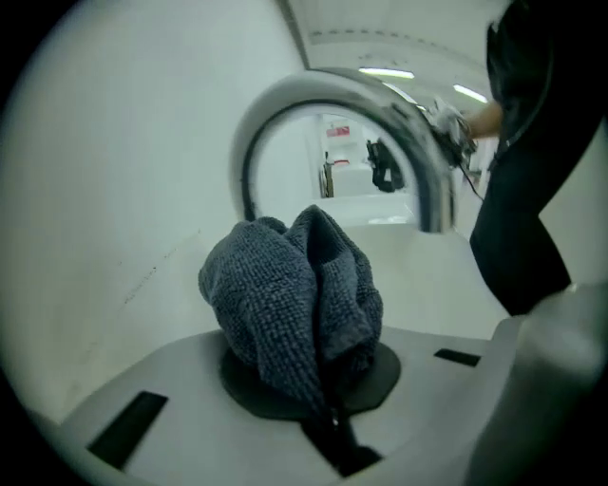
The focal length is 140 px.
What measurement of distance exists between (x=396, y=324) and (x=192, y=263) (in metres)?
0.42

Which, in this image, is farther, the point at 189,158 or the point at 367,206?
the point at 367,206

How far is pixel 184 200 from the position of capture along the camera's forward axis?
11.4cm

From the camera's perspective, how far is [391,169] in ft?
5.13

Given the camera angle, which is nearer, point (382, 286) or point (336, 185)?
point (382, 286)

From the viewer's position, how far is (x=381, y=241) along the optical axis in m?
0.45

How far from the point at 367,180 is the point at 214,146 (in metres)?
0.98

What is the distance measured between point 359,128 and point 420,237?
2.569 feet

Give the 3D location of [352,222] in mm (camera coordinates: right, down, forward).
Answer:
(169, -62, 486)

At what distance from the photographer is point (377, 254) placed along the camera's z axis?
0.45 meters

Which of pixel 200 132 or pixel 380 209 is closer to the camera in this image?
pixel 200 132

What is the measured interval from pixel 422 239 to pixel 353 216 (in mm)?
254

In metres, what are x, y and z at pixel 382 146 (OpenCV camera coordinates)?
(0.962, -1.161, 1.467)

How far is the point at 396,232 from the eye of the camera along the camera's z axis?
1.471 feet

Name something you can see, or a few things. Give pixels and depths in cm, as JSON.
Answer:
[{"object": "dark blue cloth", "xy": [295, 304], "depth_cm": 5.9}]

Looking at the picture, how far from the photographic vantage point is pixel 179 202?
0.353 ft

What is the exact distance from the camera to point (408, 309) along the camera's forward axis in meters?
0.31

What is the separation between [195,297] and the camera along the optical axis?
0.396 feet
